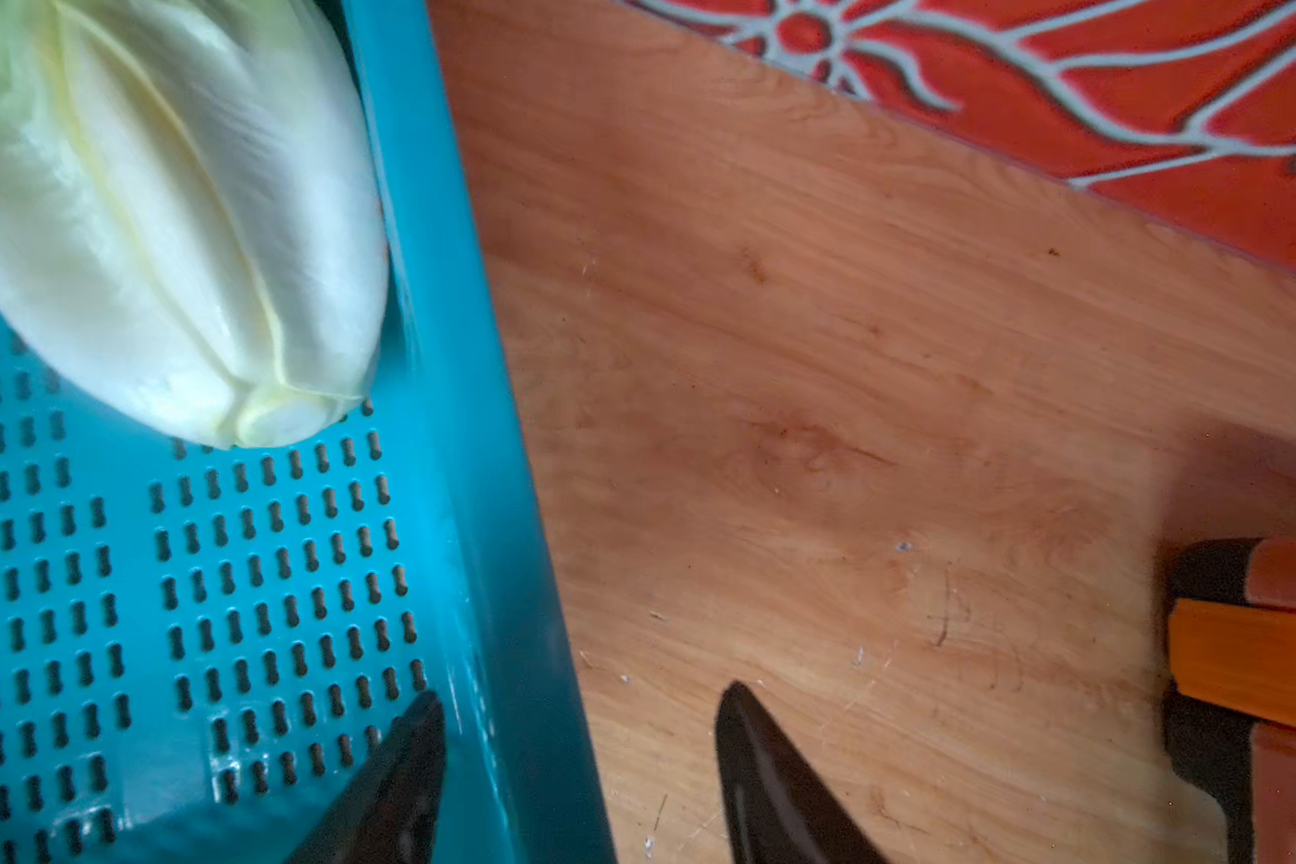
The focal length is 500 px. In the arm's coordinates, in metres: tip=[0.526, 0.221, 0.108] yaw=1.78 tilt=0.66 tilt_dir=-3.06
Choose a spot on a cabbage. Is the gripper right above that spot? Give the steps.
Cabbage: pixel (134, 166)
Where the gripper would land: (588, 714)
Error right in the picture ~ -0.093 m
Error up in the picture ~ 0.098 m
Picture right, in the arm's axes = (cos(yaw), sin(yaw)) = (cos(1.78), sin(1.78)) = (-0.208, 0.978)
Picture up, in the arm's axes = (-sin(yaw), cos(yaw)) = (-0.978, -0.208)
Move = error right * picture right + error up * picture up = -0.093 * (-0.208, 0.978) + 0.098 * (-0.978, -0.208) = (-0.076, -0.111) m
New position = tip + move = (0.526, 0.221) + (-0.076, -0.111) = (0.450, 0.110) m
Distance to move = sqrt((-0.076)**2 + (-0.111)**2) = 0.135 m
Lined up (within 0.02 m)? 0.135 >= 0.02, so no
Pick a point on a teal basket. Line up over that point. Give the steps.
Teal basket: pixel (173, 621)
Where the gripper would land: (588, 714)
Error right in the picture ~ -0.129 m
Error up in the picture ~ 0.004 m
Picture right, in the arm's axes = (cos(yaw), sin(yaw)) = (cos(1.78), sin(1.78)) = (-0.208, 0.978)
Picture up, in the arm's axes = (-sin(yaw), cos(yaw)) = (-0.978, -0.208)
Move = error right * picture right + error up * picture up = -0.129 * (-0.208, 0.978) + 0.004 * (-0.978, -0.208) = (0.023, -0.127) m
New position = tip + move = (0.526, 0.221) + (0.023, -0.127) = (0.549, 0.094) m
Distance to move = sqrt(0.023**2 + (-0.127)**2) = 0.129 m
Lined up before moving (within 0.02 m)? 0.129 >= 0.02, so no
